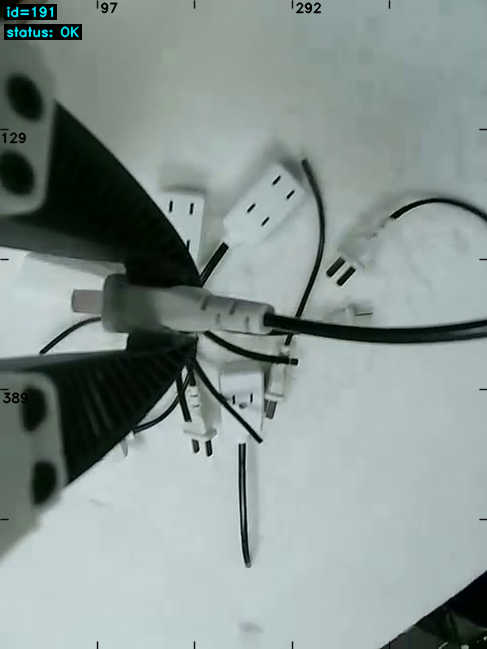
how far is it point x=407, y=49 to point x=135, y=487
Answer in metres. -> 0.340
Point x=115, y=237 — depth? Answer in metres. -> 0.098
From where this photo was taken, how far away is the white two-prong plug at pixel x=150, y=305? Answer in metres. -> 0.125
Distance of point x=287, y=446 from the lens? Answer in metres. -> 0.347
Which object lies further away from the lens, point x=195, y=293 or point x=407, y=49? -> point x=407, y=49
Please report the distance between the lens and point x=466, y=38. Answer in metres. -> 0.290
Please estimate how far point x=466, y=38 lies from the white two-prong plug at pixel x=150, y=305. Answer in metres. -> 0.290
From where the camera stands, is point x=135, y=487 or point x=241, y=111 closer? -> point x=241, y=111
